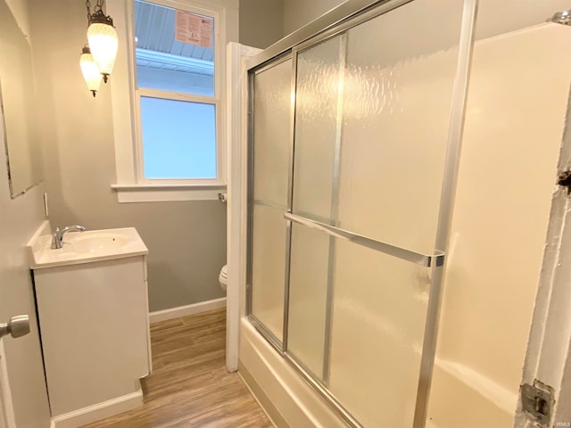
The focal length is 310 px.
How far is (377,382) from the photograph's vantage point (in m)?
1.33

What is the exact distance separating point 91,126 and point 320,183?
1610 millimetres

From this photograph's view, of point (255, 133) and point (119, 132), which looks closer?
point (255, 133)

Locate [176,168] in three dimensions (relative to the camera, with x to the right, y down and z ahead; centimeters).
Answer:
(-86, -36, 247)

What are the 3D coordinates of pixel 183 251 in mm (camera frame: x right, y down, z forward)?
(-827, 300, 2531)

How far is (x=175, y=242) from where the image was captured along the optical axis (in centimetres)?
249

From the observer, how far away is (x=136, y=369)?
1677 millimetres

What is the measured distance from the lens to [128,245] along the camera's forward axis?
165cm

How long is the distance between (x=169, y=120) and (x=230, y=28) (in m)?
0.85

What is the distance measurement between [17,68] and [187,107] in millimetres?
1214

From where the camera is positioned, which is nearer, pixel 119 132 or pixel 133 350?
pixel 133 350

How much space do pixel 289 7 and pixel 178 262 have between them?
223cm

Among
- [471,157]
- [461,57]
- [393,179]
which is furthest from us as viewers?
[393,179]

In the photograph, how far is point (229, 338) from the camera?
1963 mm

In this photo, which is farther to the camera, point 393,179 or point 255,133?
point 255,133

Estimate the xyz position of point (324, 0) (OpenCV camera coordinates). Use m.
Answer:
(0.26, -1.43, 2.09)

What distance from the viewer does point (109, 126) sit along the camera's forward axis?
6.93ft

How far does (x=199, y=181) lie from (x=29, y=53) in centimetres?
124

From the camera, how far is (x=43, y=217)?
181 cm

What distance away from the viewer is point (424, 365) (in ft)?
3.29

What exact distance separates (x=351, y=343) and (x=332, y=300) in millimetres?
215

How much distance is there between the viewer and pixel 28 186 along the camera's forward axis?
1379mm

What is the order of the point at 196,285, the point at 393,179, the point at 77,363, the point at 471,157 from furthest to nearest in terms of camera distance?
the point at 196,285 > the point at 77,363 > the point at 393,179 > the point at 471,157
